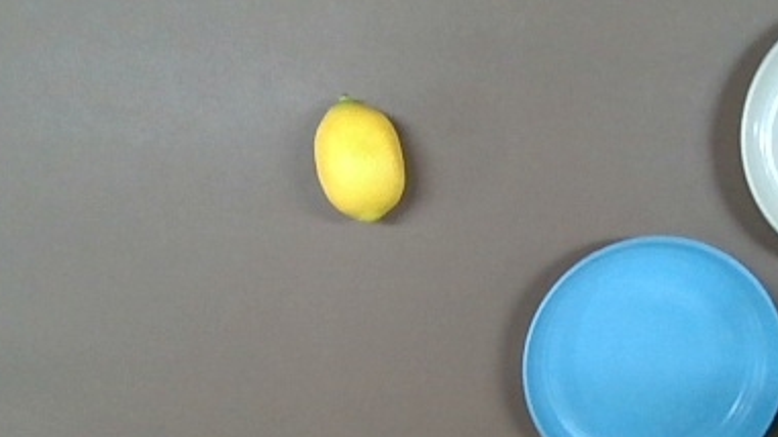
Would a gripper starting at the right edge of the image have less or more risk of hitting the blue plate at (654, 364) than one at the left edge?
more
The left gripper takes the lemon at (360, 162) and the right gripper takes the blue plate at (654, 364), both held across their width. Which gripper is closed further, left arm or right arm?
left arm
